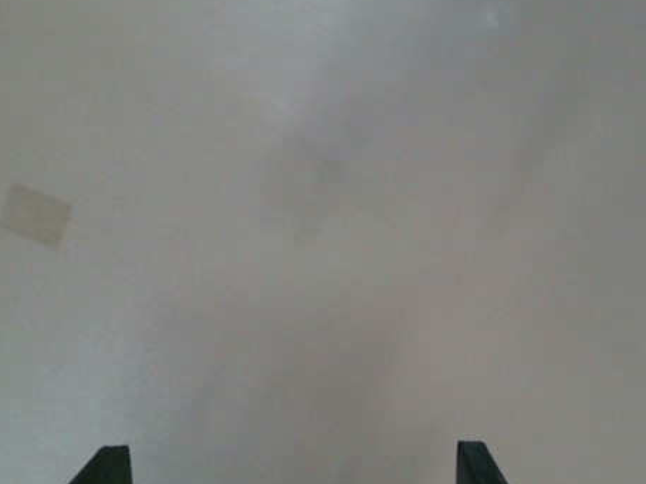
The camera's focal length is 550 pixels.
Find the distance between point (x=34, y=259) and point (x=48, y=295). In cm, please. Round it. About 2 centimetres
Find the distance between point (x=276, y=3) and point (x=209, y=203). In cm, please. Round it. About 10 centimetres
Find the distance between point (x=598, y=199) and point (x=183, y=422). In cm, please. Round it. About 25 centimetres
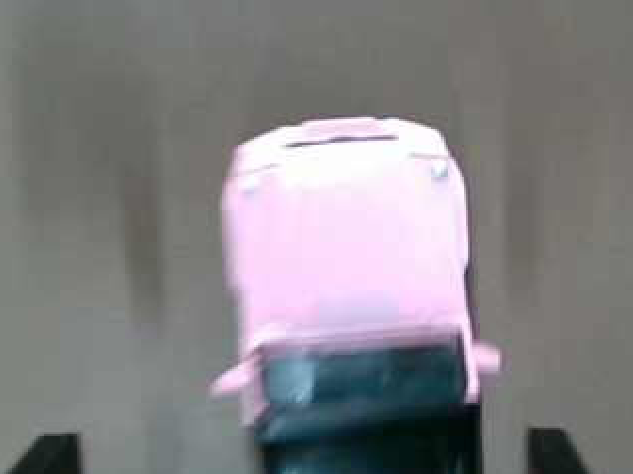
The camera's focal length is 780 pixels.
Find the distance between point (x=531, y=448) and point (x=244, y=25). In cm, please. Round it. About 11 centimetres
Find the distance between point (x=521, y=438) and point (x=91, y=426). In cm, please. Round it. About 11 centimetres
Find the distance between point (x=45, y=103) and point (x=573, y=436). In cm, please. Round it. About 15 centimetres
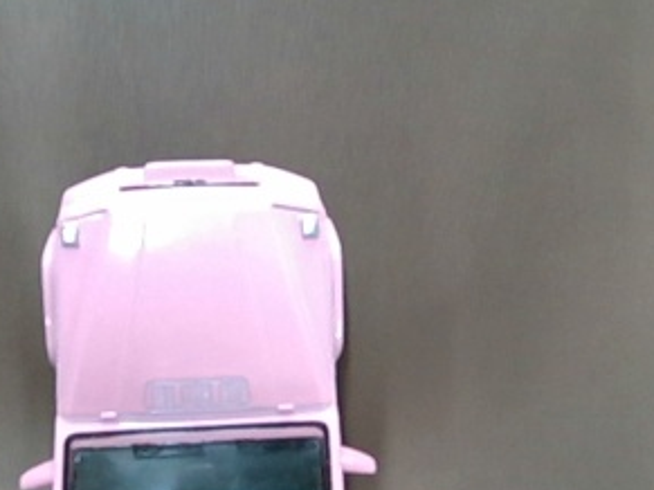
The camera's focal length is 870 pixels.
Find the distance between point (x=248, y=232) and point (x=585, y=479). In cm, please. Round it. About 9 centimetres
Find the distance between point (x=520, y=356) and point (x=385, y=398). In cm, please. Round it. About 3 centimetres
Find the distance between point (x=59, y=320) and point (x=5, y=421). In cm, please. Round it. About 4 centimetres
